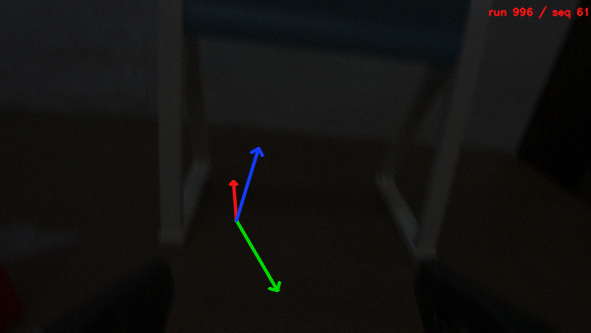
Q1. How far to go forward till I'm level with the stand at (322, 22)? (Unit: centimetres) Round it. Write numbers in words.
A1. twenty-three centimetres

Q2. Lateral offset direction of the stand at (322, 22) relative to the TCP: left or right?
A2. right

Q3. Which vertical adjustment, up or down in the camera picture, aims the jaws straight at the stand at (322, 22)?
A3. up

